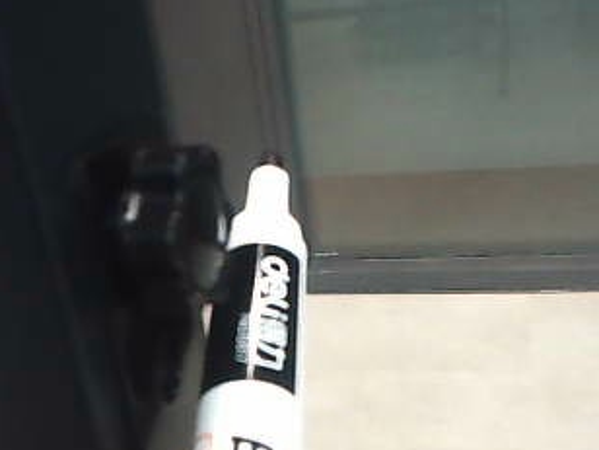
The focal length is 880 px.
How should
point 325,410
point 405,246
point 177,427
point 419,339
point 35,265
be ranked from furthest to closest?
point 405,246
point 419,339
point 325,410
point 177,427
point 35,265

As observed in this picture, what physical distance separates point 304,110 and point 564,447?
32.69 inches

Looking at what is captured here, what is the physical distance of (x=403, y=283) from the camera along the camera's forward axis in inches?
72.88

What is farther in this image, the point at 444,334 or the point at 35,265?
the point at 444,334

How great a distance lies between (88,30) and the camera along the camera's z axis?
0.104 meters

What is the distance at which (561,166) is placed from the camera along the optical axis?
176.0 centimetres

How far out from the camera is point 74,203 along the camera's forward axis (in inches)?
3.96

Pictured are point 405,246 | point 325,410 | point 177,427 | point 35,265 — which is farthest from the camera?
point 405,246

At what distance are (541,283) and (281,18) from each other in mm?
745

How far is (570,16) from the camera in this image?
5.385ft

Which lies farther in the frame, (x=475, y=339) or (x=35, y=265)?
(x=475, y=339)

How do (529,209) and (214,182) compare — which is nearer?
(214,182)

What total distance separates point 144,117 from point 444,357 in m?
1.564

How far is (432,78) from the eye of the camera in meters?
1.731

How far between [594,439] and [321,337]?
1.832 feet

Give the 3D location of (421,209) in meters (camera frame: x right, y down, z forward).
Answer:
(0.254, -0.032, 1.847)

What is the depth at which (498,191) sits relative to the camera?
1.802 m

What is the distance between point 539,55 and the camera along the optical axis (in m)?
1.680

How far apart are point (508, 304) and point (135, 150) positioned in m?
1.734

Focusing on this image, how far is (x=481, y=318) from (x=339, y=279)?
1.032ft

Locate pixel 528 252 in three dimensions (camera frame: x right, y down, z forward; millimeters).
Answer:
(476, 57, 1840)

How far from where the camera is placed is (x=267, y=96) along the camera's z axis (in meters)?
1.750

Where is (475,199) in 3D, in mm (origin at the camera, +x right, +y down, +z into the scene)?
(362, -52, 1816)
